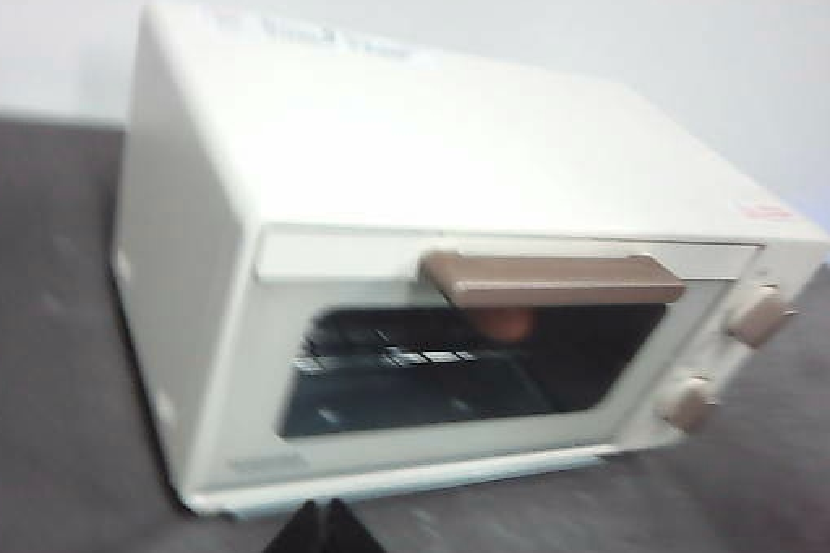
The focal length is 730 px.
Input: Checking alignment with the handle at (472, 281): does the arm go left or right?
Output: right
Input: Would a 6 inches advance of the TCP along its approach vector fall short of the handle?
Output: yes
